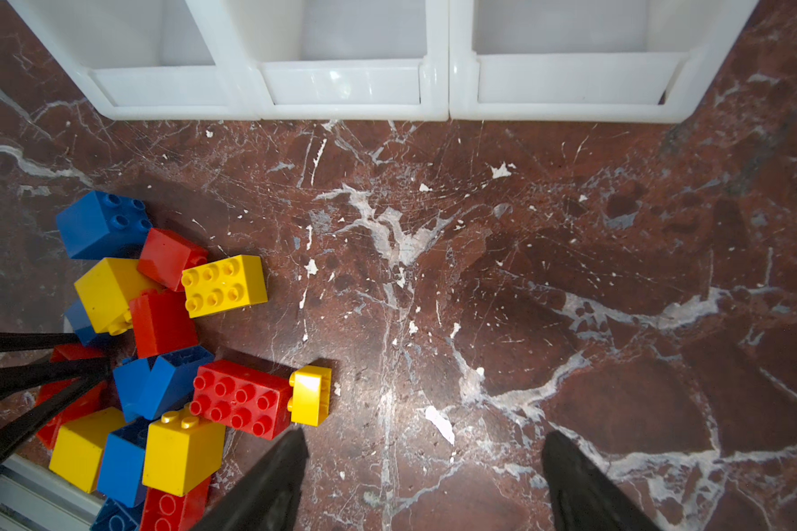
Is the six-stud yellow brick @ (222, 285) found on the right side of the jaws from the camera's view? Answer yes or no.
No.
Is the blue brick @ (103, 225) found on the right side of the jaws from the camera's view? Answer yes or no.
No.
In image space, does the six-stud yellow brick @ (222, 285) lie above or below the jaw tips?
Above.
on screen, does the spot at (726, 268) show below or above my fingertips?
Above.
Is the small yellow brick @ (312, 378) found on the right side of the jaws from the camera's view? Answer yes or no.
No.
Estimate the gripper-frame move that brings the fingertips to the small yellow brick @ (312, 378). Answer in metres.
Left by 0.069 m; down by 0.061 m; forward by 0.087 m.
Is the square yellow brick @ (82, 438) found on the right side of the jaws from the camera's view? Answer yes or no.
No.
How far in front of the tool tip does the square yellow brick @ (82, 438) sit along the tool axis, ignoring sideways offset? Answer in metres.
0.080 m.
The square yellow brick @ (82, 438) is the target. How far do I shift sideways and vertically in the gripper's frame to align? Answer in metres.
Left by 0.235 m; down by 0.106 m.
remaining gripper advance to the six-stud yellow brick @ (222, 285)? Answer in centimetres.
11.9 cm.
